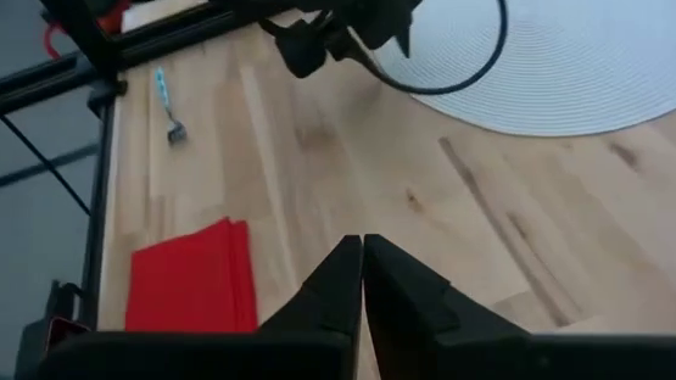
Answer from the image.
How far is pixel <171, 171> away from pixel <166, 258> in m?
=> ~0.120 m
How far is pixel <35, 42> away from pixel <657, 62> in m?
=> ~3.082 m
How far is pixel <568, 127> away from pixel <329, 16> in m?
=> ~0.251 m
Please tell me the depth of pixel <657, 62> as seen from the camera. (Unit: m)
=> ~0.398 m
